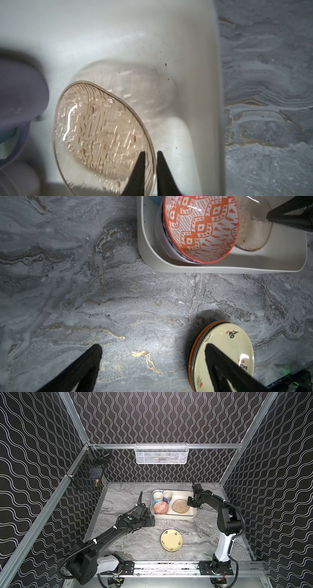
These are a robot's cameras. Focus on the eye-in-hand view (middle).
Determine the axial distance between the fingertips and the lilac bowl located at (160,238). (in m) 0.104
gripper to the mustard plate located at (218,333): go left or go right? right
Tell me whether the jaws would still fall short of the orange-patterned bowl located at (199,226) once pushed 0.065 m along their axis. Yes.
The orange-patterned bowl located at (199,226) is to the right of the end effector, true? Yes.
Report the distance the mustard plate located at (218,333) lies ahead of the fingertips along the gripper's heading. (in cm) 9.4
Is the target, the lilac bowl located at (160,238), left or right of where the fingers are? right
